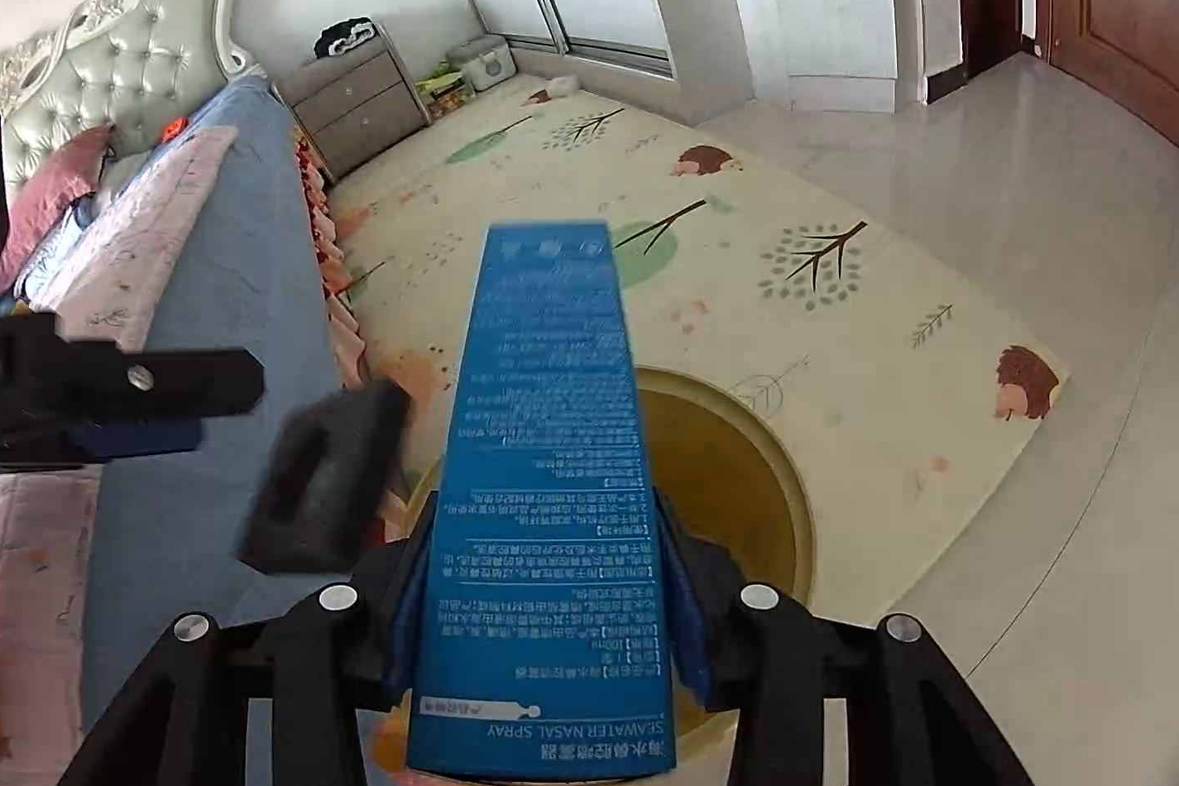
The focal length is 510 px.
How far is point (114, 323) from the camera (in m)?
0.24
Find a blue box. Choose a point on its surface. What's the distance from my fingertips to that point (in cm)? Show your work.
Where the fingertips would meet: pixel (546, 515), depth ≈ 12.9 cm
Blue box: pixel (543, 660), depth ≈ 7.9 cm
Forward = object depth − fingertip depth = 7.9 − 12.9 = -5.0 cm
Right of the fingertips ≈ -0.1 cm
Down from the fingertips ≈ 1.3 cm
Straight-line distance = √(forward² + right² + down²) = √((-5.0)² + (-0.1)² + 1.3²) = 5.2 cm
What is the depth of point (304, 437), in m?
0.17
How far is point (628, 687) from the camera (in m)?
0.07
